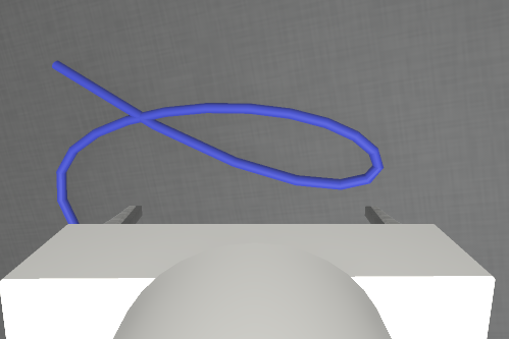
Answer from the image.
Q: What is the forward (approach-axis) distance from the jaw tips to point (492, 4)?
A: 6 millimetres
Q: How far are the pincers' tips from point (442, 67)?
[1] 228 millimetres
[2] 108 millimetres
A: 2
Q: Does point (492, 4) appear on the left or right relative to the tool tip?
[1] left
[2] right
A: 2
